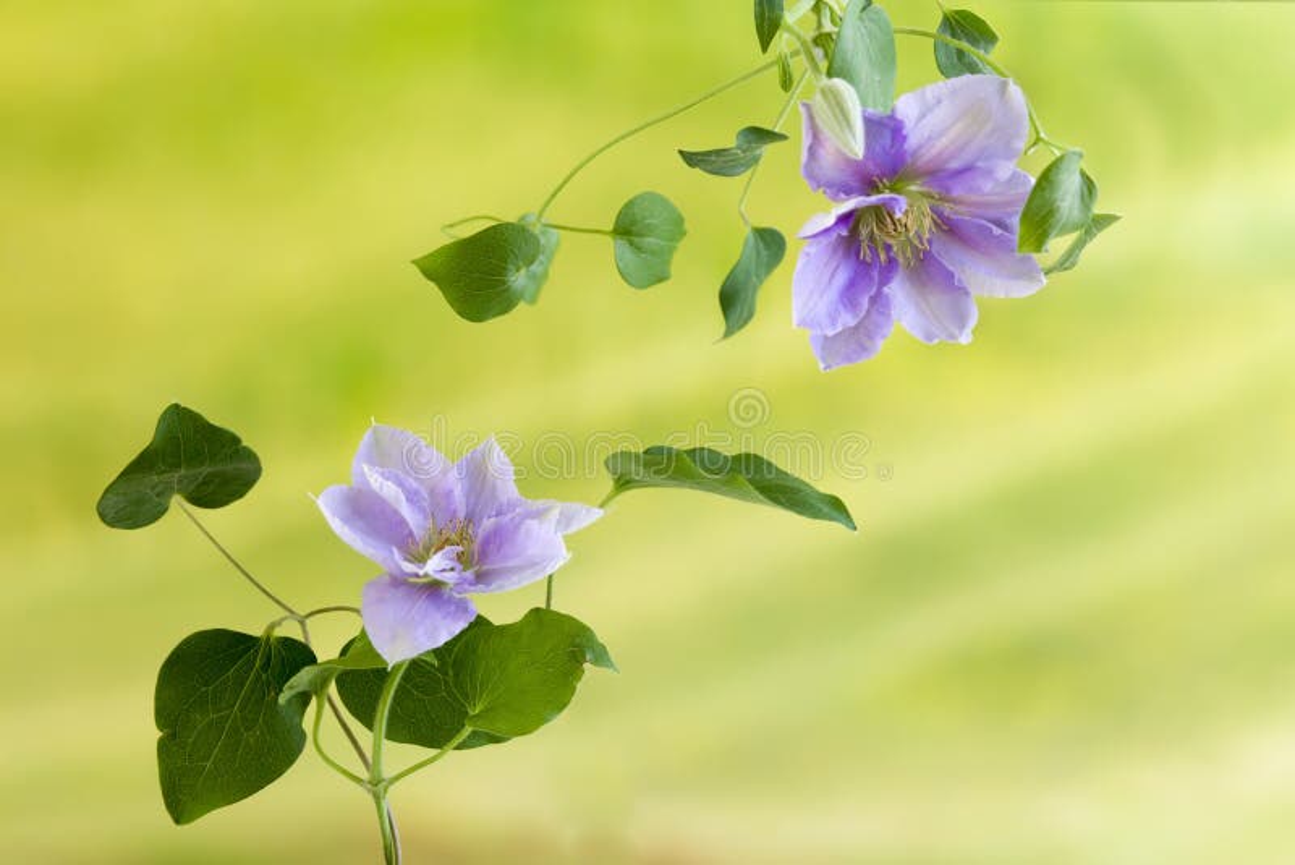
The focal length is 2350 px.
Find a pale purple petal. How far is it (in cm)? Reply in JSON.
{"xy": [963, 123], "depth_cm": 75.7}
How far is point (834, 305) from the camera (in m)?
0.789
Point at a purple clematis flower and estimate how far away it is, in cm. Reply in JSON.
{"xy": [917, 221], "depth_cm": 78.6}
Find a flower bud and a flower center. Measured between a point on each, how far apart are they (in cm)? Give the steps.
Flower bud: pixel (839, 114), depth: about 73.4 cm
Flower center: pixel (897, 230), depth: about 78.7 cm
Gap in the image plane: about 4.0 cm
Depth gap = 78.7 - 73.4 = 5.3 cm
Distance = sqrt(gap in the image plane^2 + depth gap^2) = sqrt(4.0^2 + 5.3^2) = 6.6 cm
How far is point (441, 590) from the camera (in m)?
0.782
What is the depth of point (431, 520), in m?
0.816
